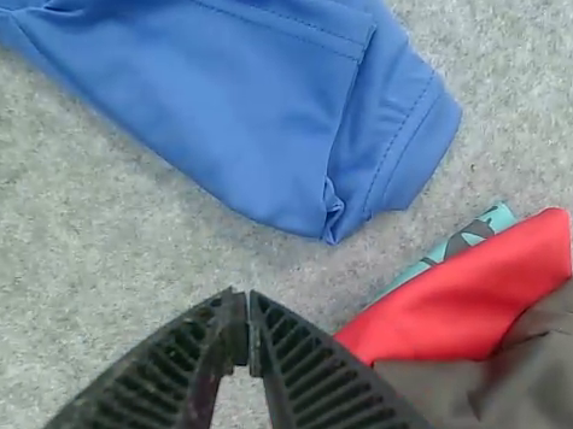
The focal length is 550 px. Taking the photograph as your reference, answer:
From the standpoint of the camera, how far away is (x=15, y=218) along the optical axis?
0.700 feet

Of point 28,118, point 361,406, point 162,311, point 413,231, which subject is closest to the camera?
point 361,406

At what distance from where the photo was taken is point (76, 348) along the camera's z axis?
226 mm

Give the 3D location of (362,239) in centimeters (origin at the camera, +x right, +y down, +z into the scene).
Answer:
(3.6, 1.2, 25.8)

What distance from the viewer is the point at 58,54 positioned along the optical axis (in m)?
0.20

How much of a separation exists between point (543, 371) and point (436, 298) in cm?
5.0

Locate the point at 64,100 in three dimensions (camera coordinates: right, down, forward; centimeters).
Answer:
(-8.6, -4.4, 21.3)

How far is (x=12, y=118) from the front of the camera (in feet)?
0.69

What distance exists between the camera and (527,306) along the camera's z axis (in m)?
0.26

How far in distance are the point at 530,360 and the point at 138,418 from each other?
0.18m

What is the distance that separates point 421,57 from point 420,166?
0.06 m

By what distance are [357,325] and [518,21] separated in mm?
165

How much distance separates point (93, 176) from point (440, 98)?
0.15 metres

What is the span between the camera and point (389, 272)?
0.26 m

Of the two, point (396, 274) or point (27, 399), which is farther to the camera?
point (396, 274)

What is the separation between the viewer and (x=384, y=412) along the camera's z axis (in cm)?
9.2

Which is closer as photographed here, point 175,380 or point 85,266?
point 175,380

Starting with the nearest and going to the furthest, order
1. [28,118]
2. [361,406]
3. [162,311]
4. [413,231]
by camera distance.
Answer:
1. [361,406]
2. [28,118]
3. [162,311]
4. [413,231]

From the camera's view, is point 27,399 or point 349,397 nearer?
point 349,397

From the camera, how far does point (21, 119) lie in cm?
21.0

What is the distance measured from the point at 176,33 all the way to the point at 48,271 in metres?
0.11

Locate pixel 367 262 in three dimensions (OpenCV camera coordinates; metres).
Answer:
(0.038, 0.023, 0.260)

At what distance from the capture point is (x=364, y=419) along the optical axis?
9.0cm
